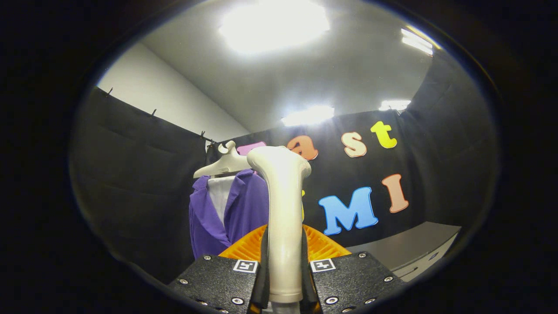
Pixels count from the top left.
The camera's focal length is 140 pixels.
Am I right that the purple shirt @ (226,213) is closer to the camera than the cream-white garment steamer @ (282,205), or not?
No

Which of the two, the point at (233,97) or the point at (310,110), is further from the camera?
The point at (310,110)

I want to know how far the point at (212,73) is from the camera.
5.3 feet

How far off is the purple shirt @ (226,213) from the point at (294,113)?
10.0 feet

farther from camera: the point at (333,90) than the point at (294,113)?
No

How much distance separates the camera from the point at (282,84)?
7.0 feet

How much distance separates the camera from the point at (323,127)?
3.6 feet

